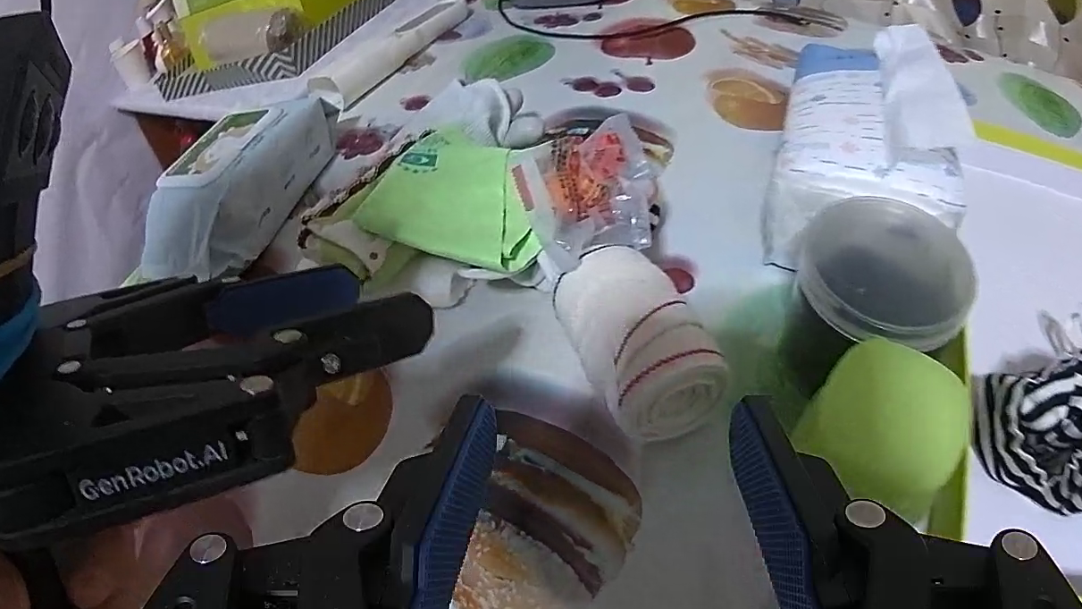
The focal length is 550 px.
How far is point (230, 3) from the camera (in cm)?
52.5
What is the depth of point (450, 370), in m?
0.236
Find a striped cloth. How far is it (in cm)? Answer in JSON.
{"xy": [1060, 435], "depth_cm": 14.2}
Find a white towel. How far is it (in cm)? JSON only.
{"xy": [658, 370], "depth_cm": 17.2}
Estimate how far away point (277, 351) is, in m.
0.110
